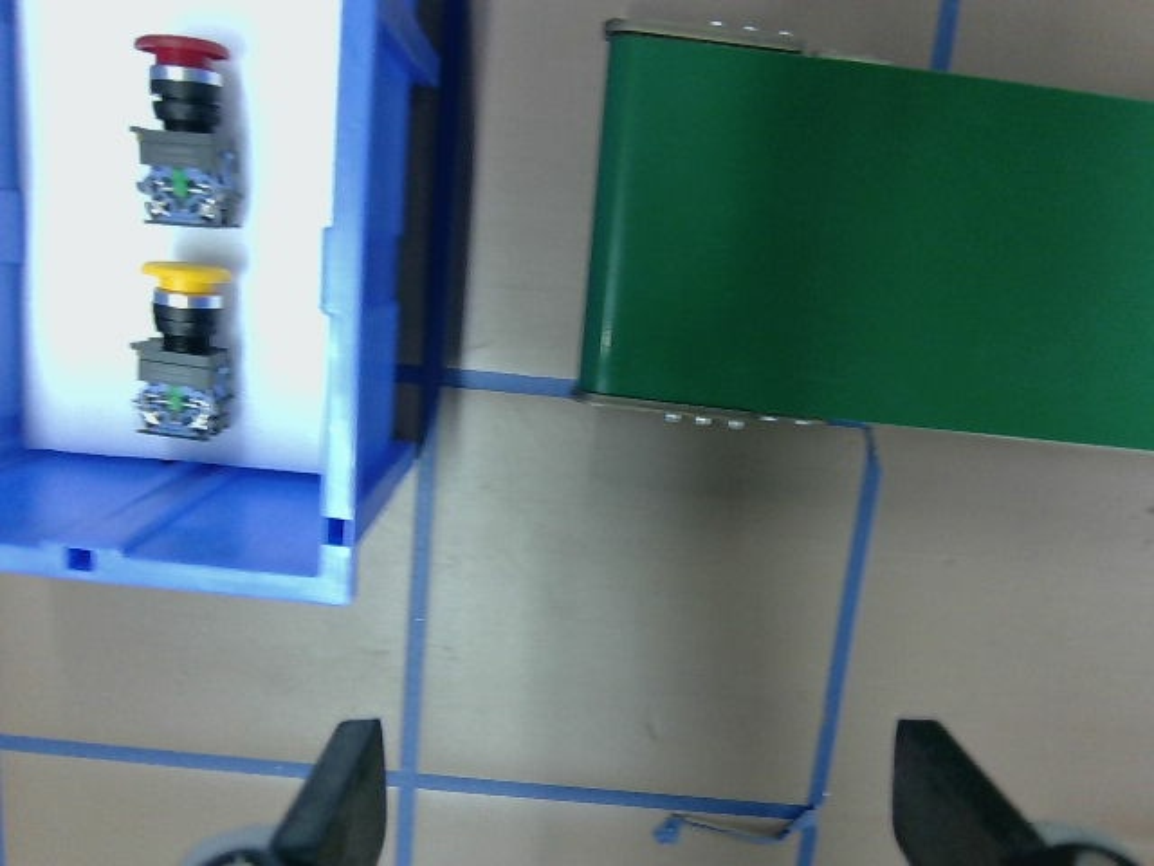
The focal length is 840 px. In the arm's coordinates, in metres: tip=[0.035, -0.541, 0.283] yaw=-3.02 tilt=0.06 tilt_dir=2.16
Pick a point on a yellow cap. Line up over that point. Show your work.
Yellow cap: at (183, 278)
Going straight down, the gripper lands at: (594, 453)
Offset right in the picture: about -0.184 m
Offset up in the picture: about 0.095 m
Picture right, in the arm's axes = (cos(yaw), sin(yaw)) = (cos(-3.02), sin(-3.02)) = (-0.993, -0.121)
Picture up, in the arm's axes = (-sin(yaw), cos(yaw)) = (0.121, -0.993)
Move = offset right * picture right + offset up * picture up = -0.184 * (-0.993, -0.121) + 0.095 * (0.121, -0.993) = (0.194, -0.072) m
Target = tip + move = (0.035, -0.541) + (0.194, -0.072) = (0.229, -0.613) m
Length of the move = sqrt(0.194^2 + (-0.072)^2) = 0.207 m
Lined up before the move (within 0.02 m)? 0.207 >= 0.02, so no
